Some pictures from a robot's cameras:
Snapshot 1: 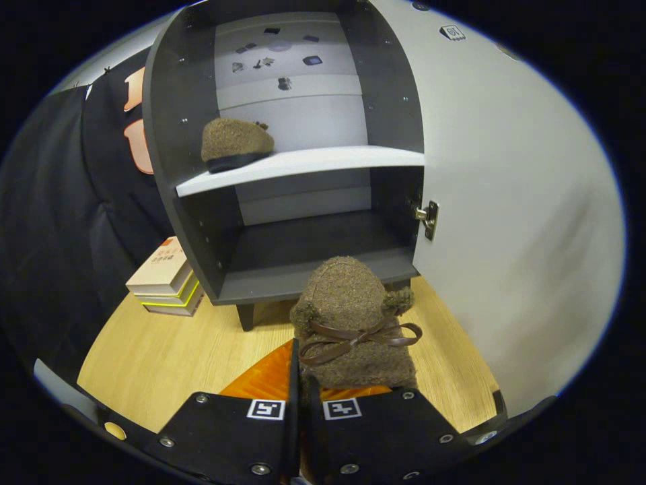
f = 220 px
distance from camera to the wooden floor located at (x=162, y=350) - 30.8 cm
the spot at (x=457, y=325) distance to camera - 33.1 cm
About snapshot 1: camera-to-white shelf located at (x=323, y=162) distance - 23.7 cm
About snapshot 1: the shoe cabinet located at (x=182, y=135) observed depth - 22.8 cm
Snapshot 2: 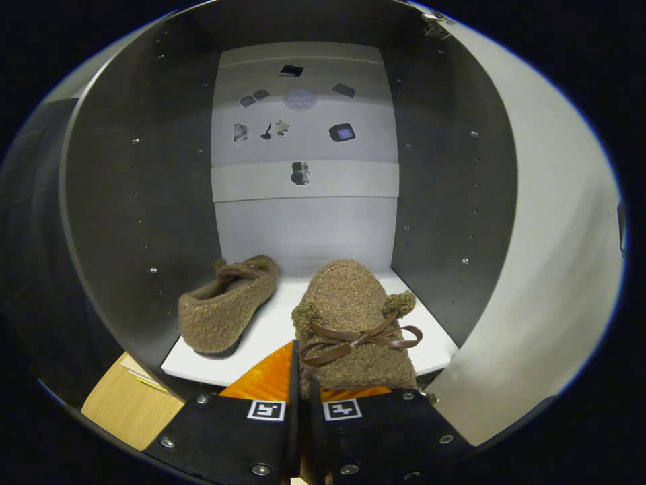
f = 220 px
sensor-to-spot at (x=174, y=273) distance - 22.7 cm
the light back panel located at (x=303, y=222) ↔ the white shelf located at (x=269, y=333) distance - 22.8 cm
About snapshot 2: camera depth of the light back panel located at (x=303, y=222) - 39.2 cm
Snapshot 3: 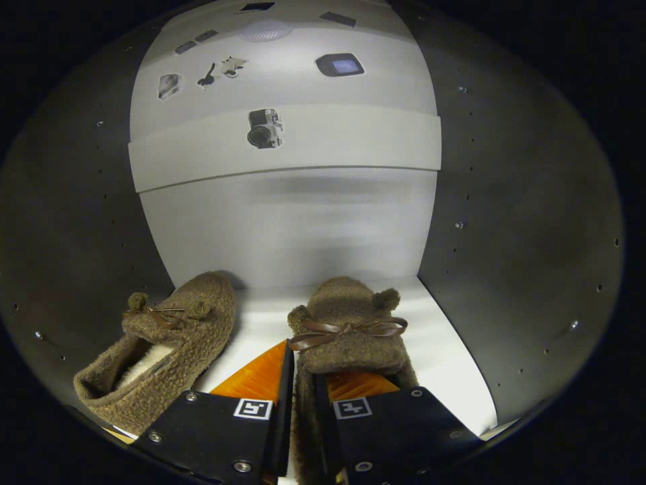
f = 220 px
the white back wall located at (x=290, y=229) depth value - 22.5 cm
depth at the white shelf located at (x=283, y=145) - 18.5 cm
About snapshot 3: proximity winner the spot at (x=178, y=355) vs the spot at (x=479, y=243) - the spot at (x=178, y=355)
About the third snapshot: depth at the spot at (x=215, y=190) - 19.7 cm
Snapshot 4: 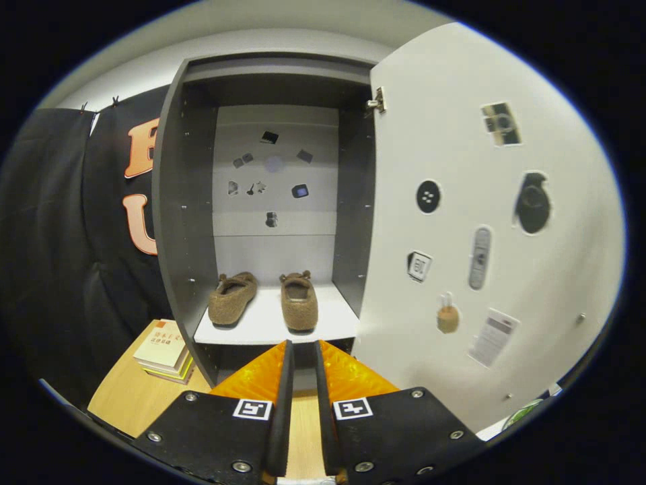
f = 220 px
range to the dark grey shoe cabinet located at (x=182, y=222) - 34.2 cm
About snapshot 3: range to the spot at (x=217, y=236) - 22.1 cm
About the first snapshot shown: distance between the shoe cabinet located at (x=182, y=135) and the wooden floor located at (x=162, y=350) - 45.8 cm
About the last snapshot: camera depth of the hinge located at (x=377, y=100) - 29.2 cm
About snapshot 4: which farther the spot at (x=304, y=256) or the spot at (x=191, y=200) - the spot at (x=304, y=256)
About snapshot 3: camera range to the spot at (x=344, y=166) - 19.8 cm
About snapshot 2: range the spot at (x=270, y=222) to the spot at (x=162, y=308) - 25.0 cm
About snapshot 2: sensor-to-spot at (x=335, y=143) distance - 36.0 cm
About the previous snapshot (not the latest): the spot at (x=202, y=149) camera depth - 17.6 cm
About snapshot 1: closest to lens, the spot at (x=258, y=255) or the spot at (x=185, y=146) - the spot at (x=185, y=146)
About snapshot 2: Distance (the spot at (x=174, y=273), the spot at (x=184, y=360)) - 12.3 cm
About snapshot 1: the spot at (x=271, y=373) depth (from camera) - 9.3 cm
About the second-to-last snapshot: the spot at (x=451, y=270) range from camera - 19.5 cm
